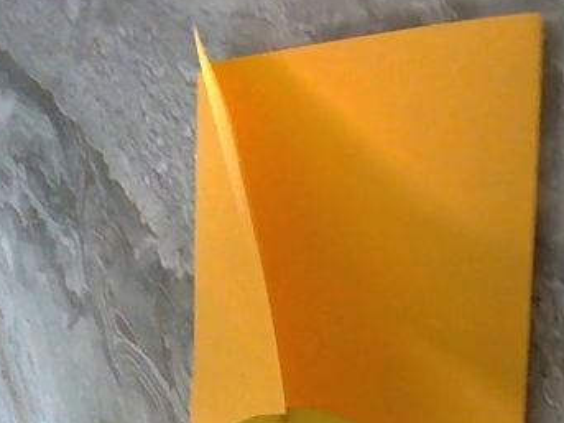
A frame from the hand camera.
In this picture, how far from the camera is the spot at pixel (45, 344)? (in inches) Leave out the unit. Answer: 10.0
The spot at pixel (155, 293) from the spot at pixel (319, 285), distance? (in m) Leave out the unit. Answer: 0.073
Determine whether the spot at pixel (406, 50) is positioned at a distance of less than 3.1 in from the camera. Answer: no
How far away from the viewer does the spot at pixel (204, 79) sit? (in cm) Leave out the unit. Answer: 16.0
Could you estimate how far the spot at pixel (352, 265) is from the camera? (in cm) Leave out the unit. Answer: 12.9
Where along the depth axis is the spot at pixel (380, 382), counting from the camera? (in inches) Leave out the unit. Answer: 4.9
